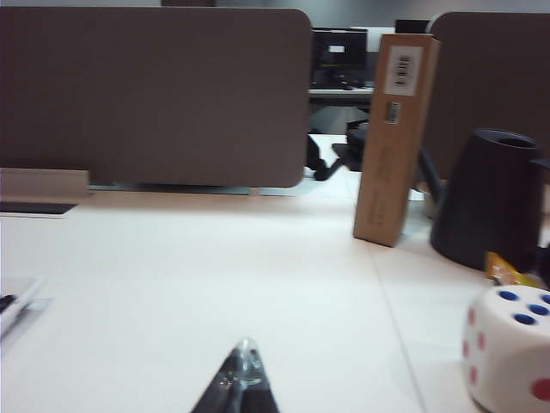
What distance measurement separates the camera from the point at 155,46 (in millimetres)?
690

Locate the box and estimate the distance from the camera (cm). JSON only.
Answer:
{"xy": [18, 303], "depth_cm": 40.3}

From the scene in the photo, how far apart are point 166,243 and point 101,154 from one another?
11.99 inches

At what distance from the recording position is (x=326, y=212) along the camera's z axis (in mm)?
728

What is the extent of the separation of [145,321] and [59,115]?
52.3 centimetres

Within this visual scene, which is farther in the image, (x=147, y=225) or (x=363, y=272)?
(x=147, y=225)

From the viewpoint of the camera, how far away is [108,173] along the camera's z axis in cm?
79.4

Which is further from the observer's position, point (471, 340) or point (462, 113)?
point (462, 113)

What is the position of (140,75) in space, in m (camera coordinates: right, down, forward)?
(-0.253, -0.235, 0.711)

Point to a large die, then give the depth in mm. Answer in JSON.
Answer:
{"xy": [511, 347], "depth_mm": 288}

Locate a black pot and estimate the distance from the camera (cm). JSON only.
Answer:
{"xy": [492, 200], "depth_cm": 51.8}

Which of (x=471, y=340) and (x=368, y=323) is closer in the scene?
(x=471, y=340)

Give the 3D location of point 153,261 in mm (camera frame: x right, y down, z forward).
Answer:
(-175, 77, 541)

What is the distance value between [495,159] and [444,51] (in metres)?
0.263

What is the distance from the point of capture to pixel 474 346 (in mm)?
331

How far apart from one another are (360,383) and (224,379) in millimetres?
294

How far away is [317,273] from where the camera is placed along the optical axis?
1.702 feet

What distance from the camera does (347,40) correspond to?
414.9 cm

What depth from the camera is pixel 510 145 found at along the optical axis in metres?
0.529

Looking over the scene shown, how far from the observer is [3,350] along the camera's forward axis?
0.368m
